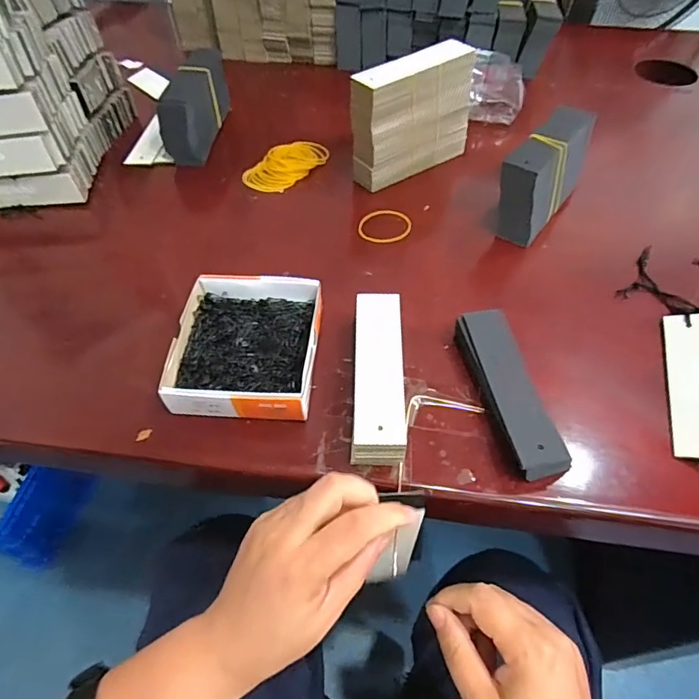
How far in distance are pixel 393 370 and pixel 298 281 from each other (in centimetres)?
10.8

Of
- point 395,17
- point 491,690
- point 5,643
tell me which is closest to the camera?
point 491,690

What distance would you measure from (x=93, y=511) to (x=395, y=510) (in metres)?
0.904

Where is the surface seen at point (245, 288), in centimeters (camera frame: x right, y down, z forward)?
(-8.3, -4.9, 39.2)

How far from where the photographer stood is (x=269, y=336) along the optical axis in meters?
0.378

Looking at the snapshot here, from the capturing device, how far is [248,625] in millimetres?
265

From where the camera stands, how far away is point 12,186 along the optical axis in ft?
1.529

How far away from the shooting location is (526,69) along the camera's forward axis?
640mm

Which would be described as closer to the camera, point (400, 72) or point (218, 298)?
point (218, 298)

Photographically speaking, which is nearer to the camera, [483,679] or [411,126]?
[483,679]

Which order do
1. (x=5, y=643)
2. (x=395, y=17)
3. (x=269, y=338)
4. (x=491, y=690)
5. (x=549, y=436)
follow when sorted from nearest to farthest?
1. (x=491, y=690)
2. (x=549, y=436)
3. (x=269, y=338)
4. (x=395, y=17)
5. (x=5, y=643)

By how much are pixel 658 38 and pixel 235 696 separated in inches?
47.38

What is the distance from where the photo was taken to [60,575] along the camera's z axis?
956mm

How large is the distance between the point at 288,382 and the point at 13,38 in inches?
14.06

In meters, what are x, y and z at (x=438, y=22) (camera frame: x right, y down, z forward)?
(0.111, -0.408, 0.612)

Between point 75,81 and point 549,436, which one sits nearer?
point 549,436

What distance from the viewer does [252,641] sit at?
0.265m

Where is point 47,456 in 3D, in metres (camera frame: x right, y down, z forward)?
(-0.592, 0.209, 0.961)

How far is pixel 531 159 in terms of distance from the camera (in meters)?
0.409

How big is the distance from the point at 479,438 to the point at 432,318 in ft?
0.354

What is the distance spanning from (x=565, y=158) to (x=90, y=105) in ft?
1.570

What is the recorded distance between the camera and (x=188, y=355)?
360mm

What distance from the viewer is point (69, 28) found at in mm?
487
